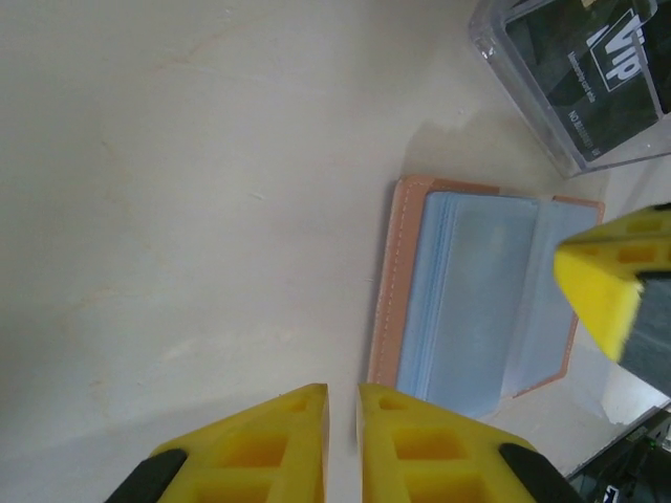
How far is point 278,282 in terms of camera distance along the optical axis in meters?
0.121

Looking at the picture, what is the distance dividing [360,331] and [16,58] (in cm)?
11.6

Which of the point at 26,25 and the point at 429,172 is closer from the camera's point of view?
the point at 26,25

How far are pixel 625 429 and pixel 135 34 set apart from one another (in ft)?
1.582

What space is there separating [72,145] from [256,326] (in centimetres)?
6.4

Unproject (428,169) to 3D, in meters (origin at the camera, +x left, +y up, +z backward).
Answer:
(-0.033, 0.029, -0.147)

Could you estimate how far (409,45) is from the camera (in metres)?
0.130

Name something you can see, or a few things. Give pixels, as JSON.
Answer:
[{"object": "transparent plastic box", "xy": [587, 72]}]

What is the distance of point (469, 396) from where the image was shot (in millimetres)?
176

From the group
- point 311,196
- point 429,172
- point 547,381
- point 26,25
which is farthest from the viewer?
point 547,381

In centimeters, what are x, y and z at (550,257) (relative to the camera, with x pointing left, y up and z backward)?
(-10.3, -0.3, -19.7)

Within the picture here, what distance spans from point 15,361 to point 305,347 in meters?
0.074

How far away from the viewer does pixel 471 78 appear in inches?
5.91

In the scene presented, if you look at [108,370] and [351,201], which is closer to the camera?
[108,370]

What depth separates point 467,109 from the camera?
0.152 m

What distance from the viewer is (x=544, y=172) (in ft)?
0.638

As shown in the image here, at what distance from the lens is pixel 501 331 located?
0.181m

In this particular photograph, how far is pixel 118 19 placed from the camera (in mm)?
84
